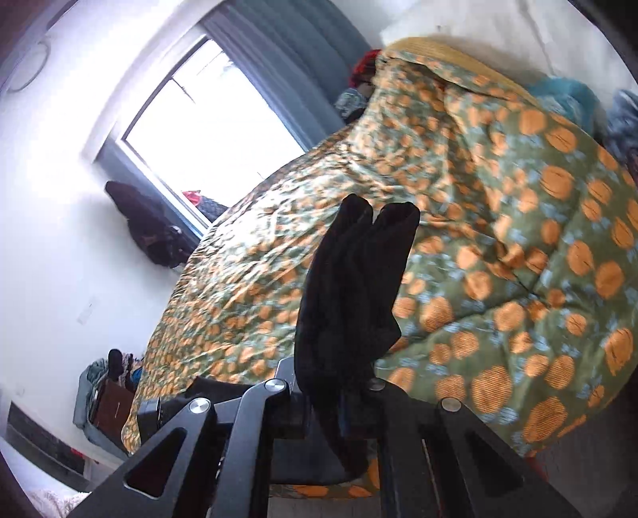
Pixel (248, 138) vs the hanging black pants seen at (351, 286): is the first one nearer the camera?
No.

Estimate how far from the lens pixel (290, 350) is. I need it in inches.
18.0 inches.

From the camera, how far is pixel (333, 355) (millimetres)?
82 millimetres.

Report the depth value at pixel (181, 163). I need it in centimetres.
267.7 centimetres.

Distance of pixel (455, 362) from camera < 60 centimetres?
Yes.

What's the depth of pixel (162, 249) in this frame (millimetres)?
2468 millimetres.

